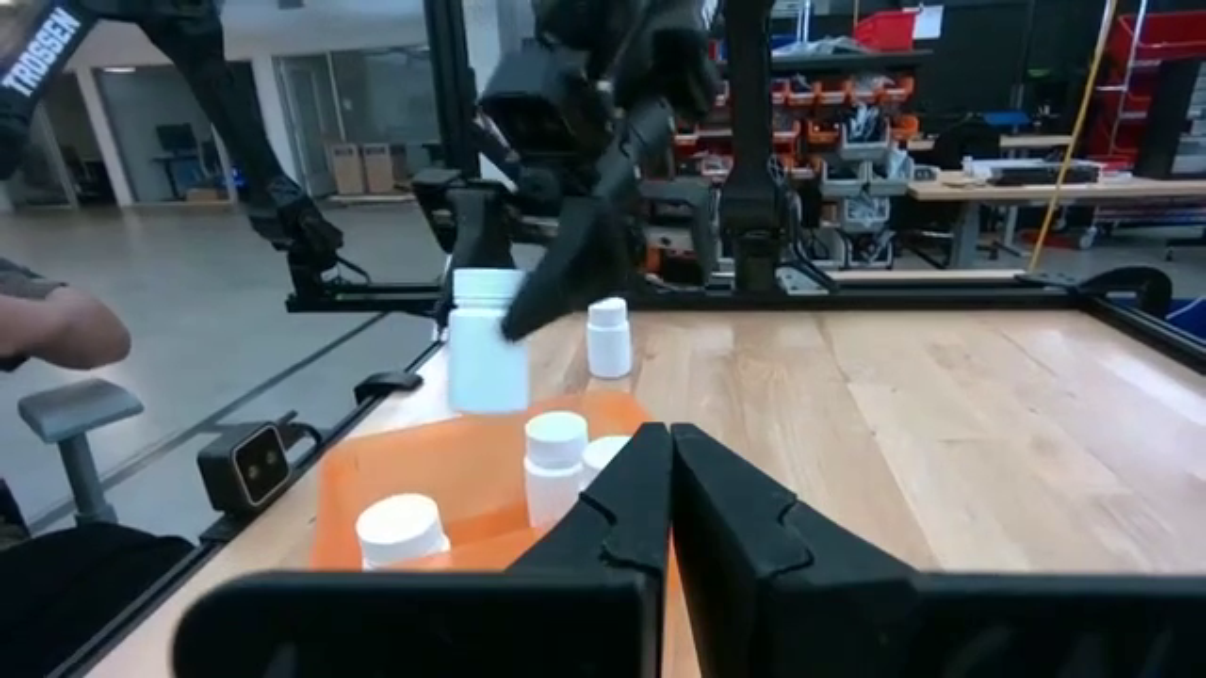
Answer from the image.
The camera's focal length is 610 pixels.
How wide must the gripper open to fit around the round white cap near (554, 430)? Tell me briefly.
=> The round white cap near (554, 430): about 34 millimeters.
